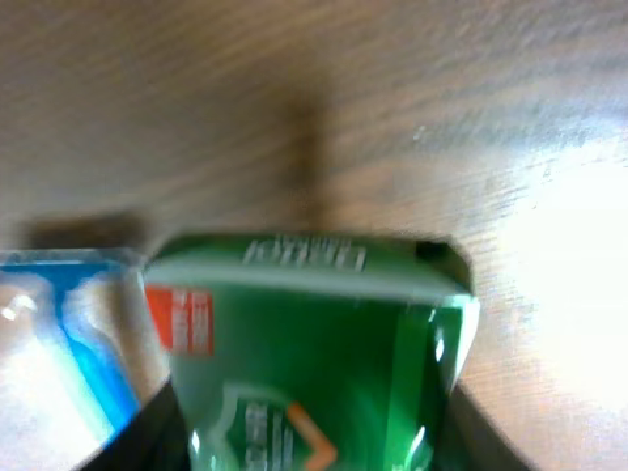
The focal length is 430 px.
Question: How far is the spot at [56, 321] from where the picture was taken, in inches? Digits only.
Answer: 4.9

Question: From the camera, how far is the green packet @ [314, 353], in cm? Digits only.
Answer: 6.1

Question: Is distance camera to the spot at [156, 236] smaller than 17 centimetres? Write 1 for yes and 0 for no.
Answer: 1

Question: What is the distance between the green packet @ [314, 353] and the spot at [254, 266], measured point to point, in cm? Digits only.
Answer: 1.5

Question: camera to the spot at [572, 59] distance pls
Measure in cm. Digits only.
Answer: 9.0

